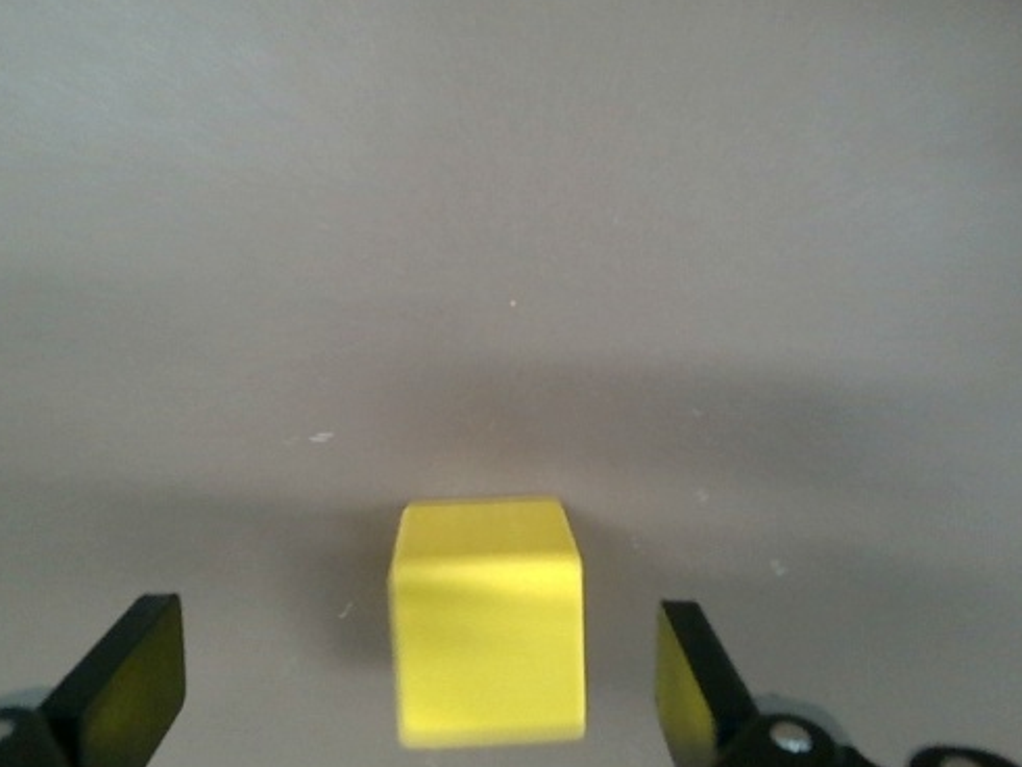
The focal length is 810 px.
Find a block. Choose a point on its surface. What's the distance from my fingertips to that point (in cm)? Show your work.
Where the fingertips would meet: pixel (427, 620), depth ≈ 16.4 cm
Block: pixel (487, 572), depth ≈ 21.0 cm
Ahead = object depth − fingertip depth = 21.0 − 16.4 = 4.6 cm
Right of the fingertips ≈ 1.2 cm
Down from the fingertips ≈ 0.4 cm
Straight-line distance = √(ahead² + right² + down²) = √(4.6² + 1.2² + 0.4²) = 4.8 cm
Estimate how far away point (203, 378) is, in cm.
25.3
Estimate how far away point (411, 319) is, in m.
0.251
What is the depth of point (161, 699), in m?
0.140
